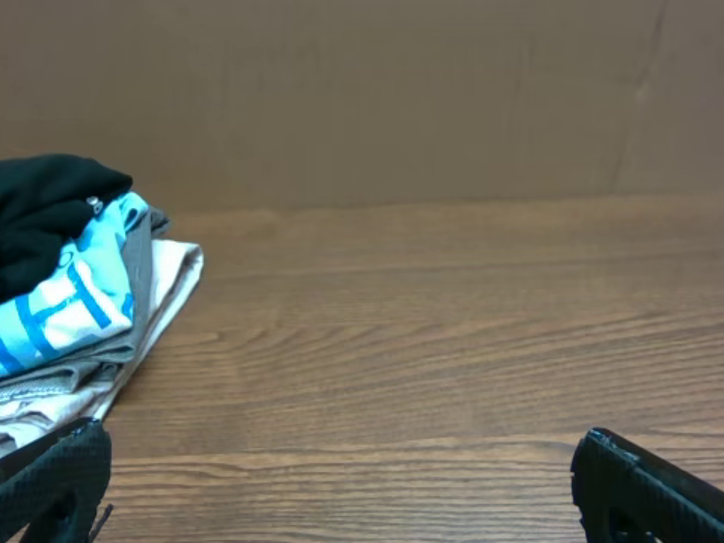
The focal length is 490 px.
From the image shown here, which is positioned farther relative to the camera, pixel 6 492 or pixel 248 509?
pixel 248 509

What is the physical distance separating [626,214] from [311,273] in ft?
1.253

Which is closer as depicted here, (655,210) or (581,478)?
(581,478)

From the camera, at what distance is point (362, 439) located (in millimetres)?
302

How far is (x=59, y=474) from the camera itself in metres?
0.078

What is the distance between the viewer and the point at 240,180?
1.931 ft

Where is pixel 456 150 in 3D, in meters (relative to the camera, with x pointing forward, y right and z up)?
(0.588, 0.112, 0.145)

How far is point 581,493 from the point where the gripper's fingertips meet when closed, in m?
0.047

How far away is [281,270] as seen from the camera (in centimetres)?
48.2

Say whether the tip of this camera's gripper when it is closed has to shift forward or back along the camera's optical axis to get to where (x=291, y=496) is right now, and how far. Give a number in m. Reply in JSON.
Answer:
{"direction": "forward", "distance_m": 0.173}

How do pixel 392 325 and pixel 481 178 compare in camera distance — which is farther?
pixel 481 178

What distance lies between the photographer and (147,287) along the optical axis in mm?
369

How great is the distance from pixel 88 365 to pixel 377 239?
1.043 ft

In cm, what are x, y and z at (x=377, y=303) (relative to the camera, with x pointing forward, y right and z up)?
(43.1, 1.3, -2.8)

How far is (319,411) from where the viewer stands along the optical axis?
324 mm

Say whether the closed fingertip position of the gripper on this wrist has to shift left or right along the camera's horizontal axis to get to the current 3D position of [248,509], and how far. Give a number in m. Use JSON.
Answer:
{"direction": "left", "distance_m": 0.058}

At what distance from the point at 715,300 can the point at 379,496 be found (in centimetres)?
35.2

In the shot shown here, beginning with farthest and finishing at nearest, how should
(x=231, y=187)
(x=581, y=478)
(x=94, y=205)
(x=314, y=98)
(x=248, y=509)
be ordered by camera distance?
(x=231, y=187), (x=314, y=98), (x=94, y=205), (x=248, y=509), (x=581, y=478)

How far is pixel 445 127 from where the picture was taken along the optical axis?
0.572 m

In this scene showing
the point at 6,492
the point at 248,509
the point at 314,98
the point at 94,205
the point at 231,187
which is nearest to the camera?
the point at 6,492

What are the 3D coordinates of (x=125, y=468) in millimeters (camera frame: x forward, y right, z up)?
(284, -140, -117)

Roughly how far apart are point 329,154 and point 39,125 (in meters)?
0.328

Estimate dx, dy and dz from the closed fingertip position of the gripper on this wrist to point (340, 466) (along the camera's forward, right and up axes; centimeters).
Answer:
(19.1, -0.9, -8.0)

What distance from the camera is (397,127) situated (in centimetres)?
56.8

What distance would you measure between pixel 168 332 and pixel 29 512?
346 millimetres

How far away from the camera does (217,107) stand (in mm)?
540

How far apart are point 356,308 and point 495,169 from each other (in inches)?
11.48
